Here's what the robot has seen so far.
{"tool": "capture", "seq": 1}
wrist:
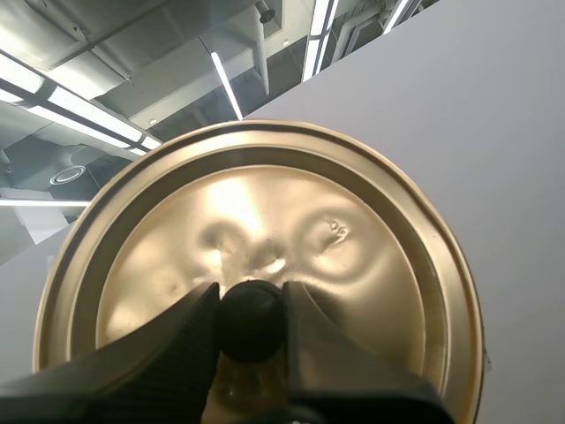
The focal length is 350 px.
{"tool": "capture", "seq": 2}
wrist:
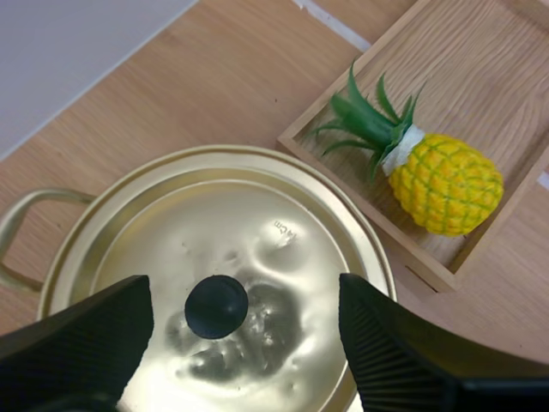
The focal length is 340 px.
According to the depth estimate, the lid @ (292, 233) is eighteen centimetres from the camera.
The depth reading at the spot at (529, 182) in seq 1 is forty-two centimetres.
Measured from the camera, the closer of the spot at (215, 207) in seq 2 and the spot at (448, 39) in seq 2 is the spot at (215, 207) in seq 2.
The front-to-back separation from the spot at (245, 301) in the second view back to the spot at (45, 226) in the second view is nine centimetres.
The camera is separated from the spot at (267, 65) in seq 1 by two hundred ninety-one centimetres.
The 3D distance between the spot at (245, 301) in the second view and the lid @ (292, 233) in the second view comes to four centimetres.
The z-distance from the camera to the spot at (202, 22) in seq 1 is two hundred centimetres.
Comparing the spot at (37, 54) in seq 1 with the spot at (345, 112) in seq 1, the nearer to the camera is the spot at (345, 112) in seq 1.
